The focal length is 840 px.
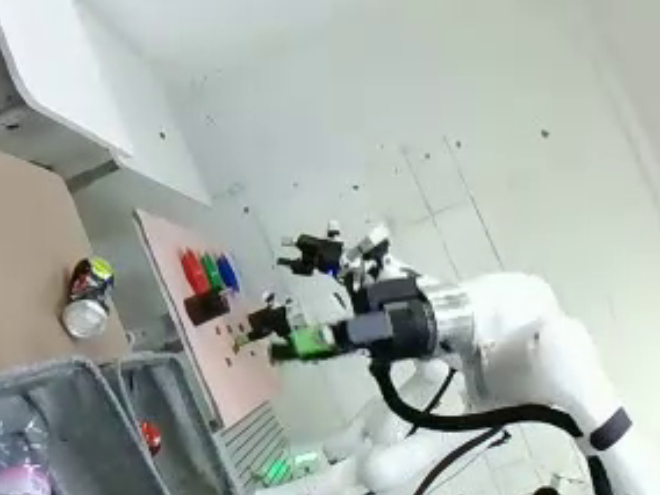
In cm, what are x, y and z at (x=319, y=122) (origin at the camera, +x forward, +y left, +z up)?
(381.2, 4.0, 57.1)

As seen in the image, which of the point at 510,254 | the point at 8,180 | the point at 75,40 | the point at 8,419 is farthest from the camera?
the point at 510,254

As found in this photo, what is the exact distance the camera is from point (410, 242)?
3752 mm

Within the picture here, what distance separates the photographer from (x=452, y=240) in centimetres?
374.5

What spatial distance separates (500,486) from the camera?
128.59 inches

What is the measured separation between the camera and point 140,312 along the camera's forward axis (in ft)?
7.908

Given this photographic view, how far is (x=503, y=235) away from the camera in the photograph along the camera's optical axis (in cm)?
373.3

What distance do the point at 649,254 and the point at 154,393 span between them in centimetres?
307.2

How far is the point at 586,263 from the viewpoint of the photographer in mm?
3693

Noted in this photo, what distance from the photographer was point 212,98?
151.13 inches

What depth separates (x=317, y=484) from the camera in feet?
7.351

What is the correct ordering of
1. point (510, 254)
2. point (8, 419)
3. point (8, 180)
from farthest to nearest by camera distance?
point (510, 254)
point (8, 180)
point (8, 419)

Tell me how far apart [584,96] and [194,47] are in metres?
1.775

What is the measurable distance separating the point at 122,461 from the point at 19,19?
942mm

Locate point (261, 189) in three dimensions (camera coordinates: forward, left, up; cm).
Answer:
(380.1, 30.5, 26.4)

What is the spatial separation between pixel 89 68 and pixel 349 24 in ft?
7.391

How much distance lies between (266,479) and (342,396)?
1.208m

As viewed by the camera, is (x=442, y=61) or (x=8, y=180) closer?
(x=8, y=180)

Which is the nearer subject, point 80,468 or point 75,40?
point 80,468

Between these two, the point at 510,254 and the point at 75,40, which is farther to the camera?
the point at 510,254

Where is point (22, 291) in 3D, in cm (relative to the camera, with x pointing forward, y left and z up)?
(88.8, 33.9, -4.6)

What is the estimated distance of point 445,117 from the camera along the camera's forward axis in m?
3.793

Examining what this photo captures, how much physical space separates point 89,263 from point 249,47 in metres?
2.689
